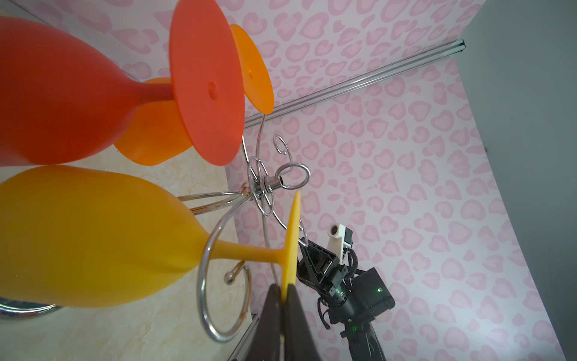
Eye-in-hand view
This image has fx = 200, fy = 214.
Under 30 cm from the camera, point (444, 221)? Return a boolean.
False

From point (127, 34), how far is point (444, 221)? [centimetres]
Close to 102.1 cm.

Work out how far point (405, 110) is from the camera's viewpoint. [centimetres]
That's 75.0 cm.

Distance of point (387, 165) relative to point (342, 100)? [centimetres]
Roughly 29.6 cm in a straight line.

